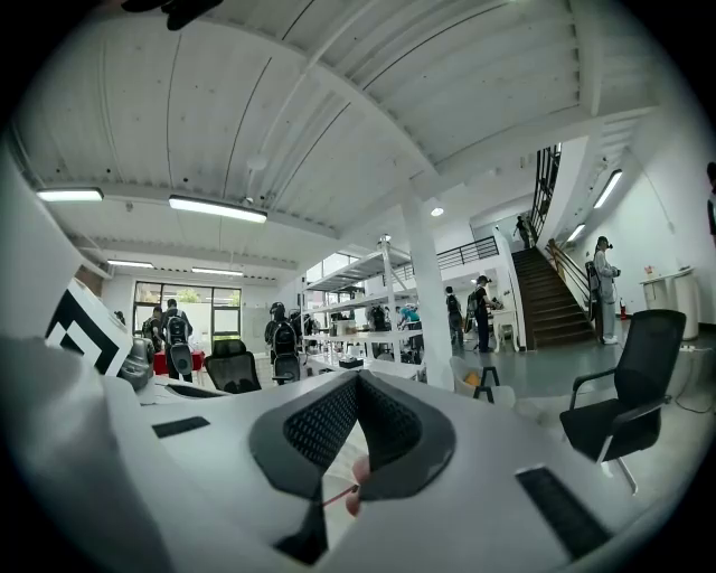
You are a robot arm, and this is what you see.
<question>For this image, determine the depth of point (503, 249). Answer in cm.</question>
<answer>~250.6cm.</answer>
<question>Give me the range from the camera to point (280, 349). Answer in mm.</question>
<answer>~1923mm.</answer>
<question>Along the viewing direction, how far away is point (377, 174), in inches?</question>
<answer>~70.2in.</answer>
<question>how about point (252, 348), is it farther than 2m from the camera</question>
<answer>Yep.</answer>
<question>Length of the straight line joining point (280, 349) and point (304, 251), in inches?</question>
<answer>~91.7in.</answer>
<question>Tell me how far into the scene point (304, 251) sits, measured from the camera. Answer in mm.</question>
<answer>~3622mm.</answer>
